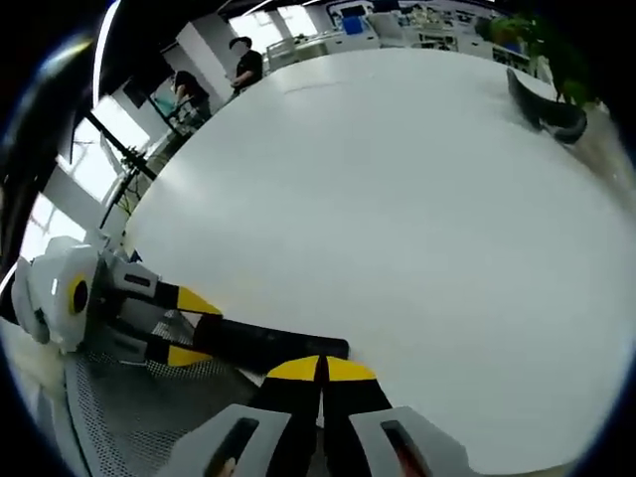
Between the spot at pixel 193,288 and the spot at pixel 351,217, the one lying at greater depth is the spot at pixel 193,288.
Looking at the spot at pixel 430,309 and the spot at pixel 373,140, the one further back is the spot at pixel 373,140.
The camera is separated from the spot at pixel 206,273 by 22.0 cm.
